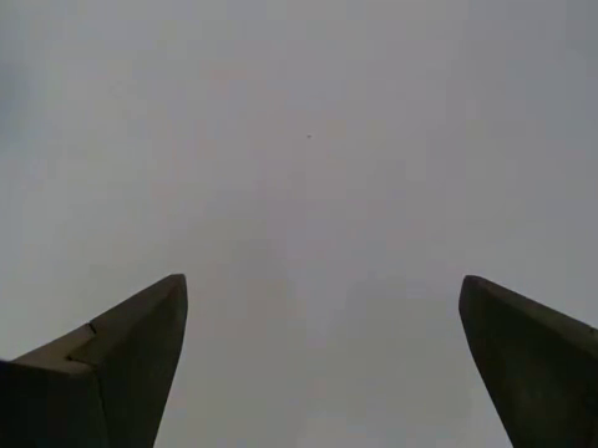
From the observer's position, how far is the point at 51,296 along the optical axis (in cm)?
19.0

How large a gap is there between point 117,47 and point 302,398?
0.191 metres

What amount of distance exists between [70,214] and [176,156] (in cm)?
6.0

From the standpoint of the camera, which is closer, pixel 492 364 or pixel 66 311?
pixel 492 364

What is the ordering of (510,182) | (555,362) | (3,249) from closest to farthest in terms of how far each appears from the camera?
(555,362) < (510,182) < (3,249)

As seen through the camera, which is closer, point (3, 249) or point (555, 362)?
point (555, 362)

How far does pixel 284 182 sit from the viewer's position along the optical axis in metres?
0.184

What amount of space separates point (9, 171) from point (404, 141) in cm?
19.6

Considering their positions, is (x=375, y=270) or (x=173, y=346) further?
(x=375, y=270)

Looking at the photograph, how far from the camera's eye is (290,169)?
184 mm

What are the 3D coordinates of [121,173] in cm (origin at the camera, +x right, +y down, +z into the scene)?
(-8.6, -2.4, 19.4)

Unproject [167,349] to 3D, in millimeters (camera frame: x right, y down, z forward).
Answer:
(-29, 28, 89)

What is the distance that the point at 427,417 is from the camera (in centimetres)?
16.8

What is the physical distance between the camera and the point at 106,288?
0.188 meters

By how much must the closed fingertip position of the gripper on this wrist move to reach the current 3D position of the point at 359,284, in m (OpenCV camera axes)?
(0.017, 0.007, 0.067)

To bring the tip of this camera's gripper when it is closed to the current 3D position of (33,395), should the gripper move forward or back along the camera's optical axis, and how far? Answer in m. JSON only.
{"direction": "back", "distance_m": 0.060}

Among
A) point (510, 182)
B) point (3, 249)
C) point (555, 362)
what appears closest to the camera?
point (555, 362)

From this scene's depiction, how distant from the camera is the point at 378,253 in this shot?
0.177 meters

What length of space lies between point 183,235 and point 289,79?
3.46 inches

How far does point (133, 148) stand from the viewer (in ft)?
0.639

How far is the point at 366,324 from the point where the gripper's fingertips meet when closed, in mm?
72

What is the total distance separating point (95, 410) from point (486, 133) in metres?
0.174

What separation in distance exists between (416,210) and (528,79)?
0.075 metres

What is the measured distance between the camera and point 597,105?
0.170 metres

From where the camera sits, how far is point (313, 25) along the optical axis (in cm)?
18.9

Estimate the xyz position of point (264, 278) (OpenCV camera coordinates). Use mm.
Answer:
(-15, 24, 181)

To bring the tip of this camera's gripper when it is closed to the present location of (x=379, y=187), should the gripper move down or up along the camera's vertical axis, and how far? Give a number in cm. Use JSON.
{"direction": "up", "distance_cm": 3.5}
